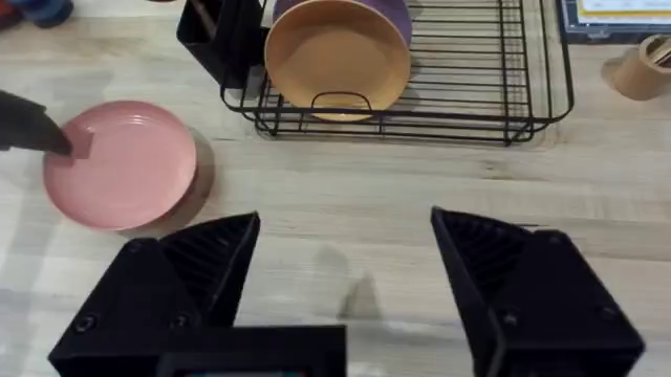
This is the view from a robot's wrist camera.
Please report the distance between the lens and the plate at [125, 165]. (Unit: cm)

51.4 centimeters

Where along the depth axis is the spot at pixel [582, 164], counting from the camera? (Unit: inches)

19.0 inches

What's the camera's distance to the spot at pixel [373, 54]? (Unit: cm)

46.3 centimeters

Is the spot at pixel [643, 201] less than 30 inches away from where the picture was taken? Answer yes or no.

Yes

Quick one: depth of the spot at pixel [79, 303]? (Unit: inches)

19.3 inches

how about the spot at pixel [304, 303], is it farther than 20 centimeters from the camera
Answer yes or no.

Yes

